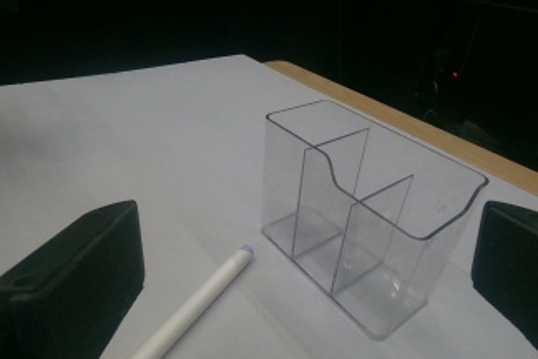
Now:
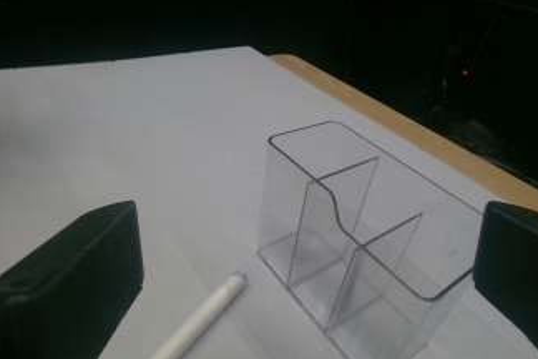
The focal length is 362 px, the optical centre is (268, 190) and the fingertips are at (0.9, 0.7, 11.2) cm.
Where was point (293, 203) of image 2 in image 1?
[292, 172]
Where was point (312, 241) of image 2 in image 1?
[313, 219]
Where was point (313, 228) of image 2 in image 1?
[313, 207]
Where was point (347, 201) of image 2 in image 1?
[344, 171]
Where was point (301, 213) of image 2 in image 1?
[300, 183]
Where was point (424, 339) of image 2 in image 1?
[422, 293]
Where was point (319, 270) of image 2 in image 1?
[321, 243]
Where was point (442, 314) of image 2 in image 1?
[437, 268]
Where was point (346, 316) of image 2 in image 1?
[348, 281]
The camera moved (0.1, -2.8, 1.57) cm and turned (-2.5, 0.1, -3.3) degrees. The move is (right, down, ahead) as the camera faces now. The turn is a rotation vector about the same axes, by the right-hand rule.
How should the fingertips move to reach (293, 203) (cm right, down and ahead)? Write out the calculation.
Same point in image 1: (292, 172)
Lens distortion: small
Without the rotation = (292, 172) rotated by (2.5, -0.1, 3.3) degrees = (293, 158)
Shift in y = 158 − 203 = -45 px
Pixels from centre = 158 − 190 = -32 px
Depth = (focal length × move down − pixels from centre × move ahead) ÷ shift = (362 × (-2.8) − (-32) × 1.57) ÷ (-45) = (-1013.6 − (-50.24)) ÷ (-45) = -963.36 ÷ (-45) = 21.4 cm
Right of the camera = (x − centre x) × depth ÷ focal length = (293 − 268) × 21.4 ÷ 362 = 1.5 cm
Down from the camera = (y − centre y) × depth ÷ focal length = (203 − 190) × 21.4 ÷ 362 = 0.8 cm
Offset = (right, down, depth) − fingertips = (1.5, 0.8, 21.4) − (0.9, 0.7, 11.2) = (0.6, 0.1, 10.2) cm
Is that point where the fingertips would close? no
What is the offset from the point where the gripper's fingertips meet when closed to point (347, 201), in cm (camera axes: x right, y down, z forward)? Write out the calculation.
Same point in image 1: (344, 171)
Lens distortion: small
Without the rotation = (344, 171) rotated by (2.5, -0.1, 3.3) degrees = (345, 160)
Shift in y = 160 − 201 = -41 px
Pixels from centre = 160 − 190 = -30 px
Depth = (focal length × move down − pixels from centre × move ahead) ÷ shift = (362 × (-2.8) − (-30) × 1.57) ÷ (-41) = (-1013.6 − (-47.1)) ÷ (-41) = -966.5 ÷ (-41) = 23.6 cm
Right of the camera = (x − centre x) × depth ÷ focal length = (347 − 268) × 23.6 ÷ 362 = 5.2 cm
Down from the camera = (y − centre y) × depth ÷ focal length = (201 − 190) × 23.6 ÷ 362 = 0.7 cm
Offset = (right, down, depth) − fingertips = (5.2, 0.7, 23.6) − (0.9, 0.7, 11.2) = (4.3, 0.0, 12.4) cm
Is that point where the fingertips would close? no
